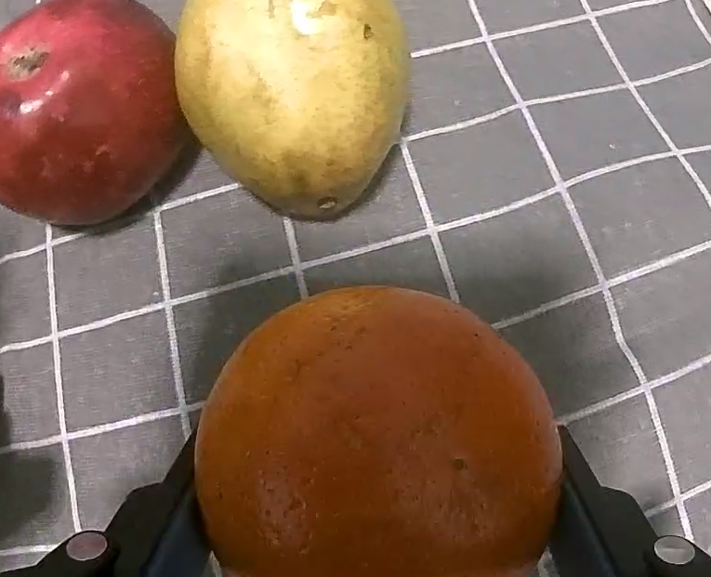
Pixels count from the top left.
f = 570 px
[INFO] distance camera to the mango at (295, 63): 12.3 centimetres
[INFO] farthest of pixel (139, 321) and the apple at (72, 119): pixel (139, 321)
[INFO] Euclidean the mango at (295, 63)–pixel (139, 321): 8.8 centimetres
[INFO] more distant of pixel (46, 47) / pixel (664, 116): pixel (664, 116)
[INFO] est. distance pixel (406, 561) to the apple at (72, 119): 12.6 centimetres
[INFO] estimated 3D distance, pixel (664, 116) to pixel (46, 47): 18.3 centimetres
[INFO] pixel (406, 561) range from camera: 7.6 centimetres
